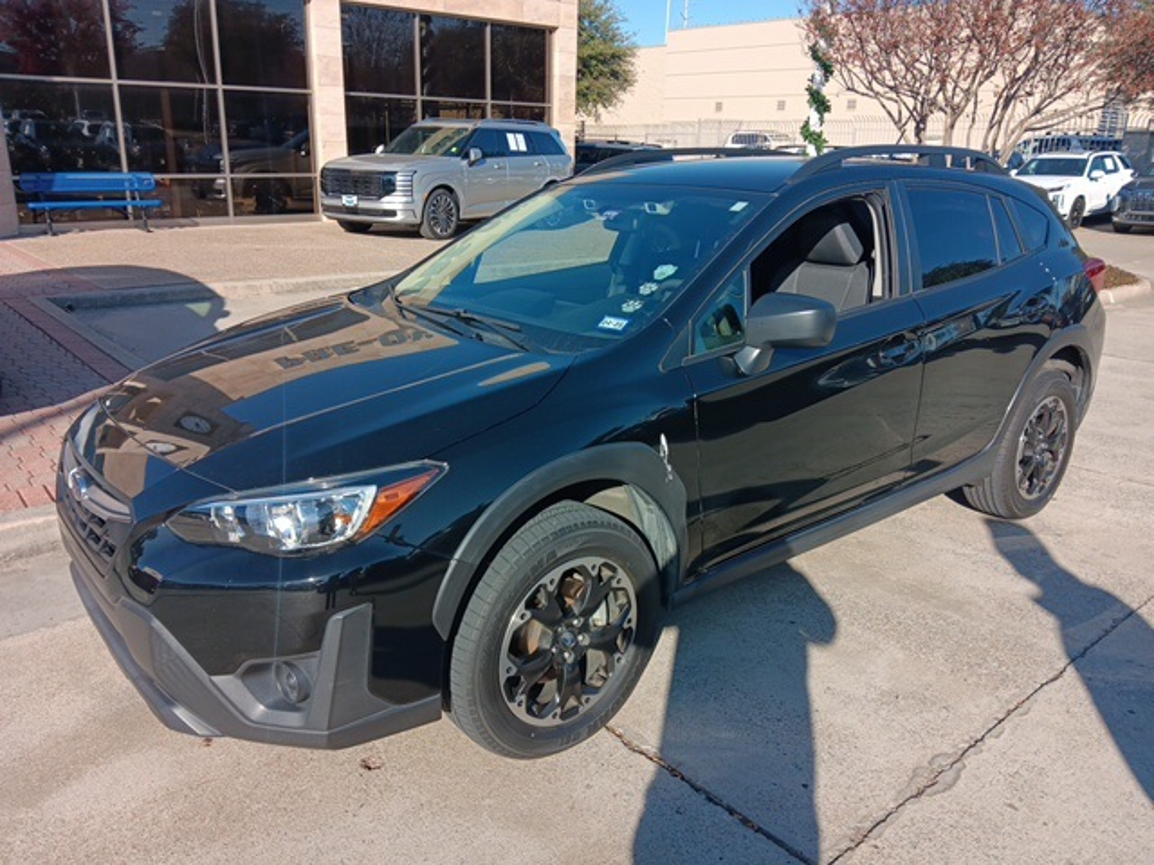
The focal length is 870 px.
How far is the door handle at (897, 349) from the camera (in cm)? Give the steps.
Edge pixels: (878, 356), (921, 344)
Physical span ≈ 15.0 cm
Span in pixels = √((921 − 878)² + (356 − 344)²) = 45 px
Distance from the camera = focal length × physical span ÷ span in pixels = 870 × 15.0 ÷ 45 = 290.0 cm
